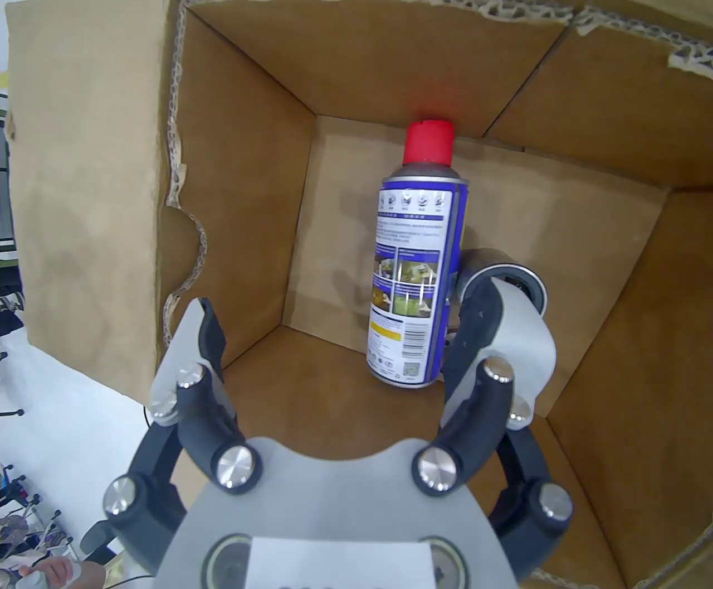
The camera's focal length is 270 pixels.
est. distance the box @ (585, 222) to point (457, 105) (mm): 142
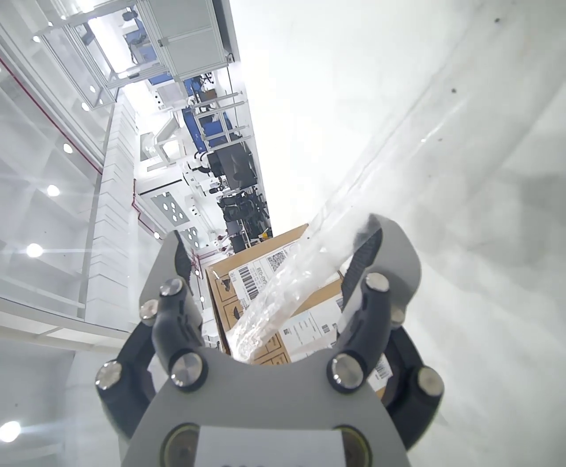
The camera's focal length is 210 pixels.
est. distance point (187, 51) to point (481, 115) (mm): 3637
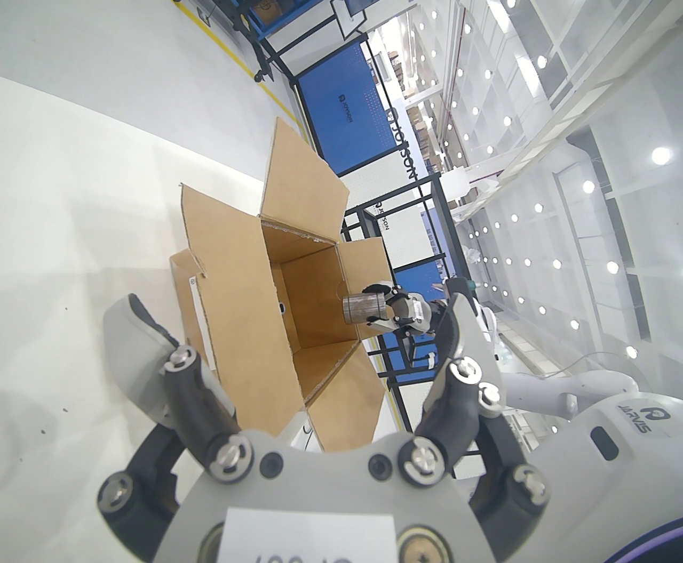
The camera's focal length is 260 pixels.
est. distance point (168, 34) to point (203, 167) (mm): 1751
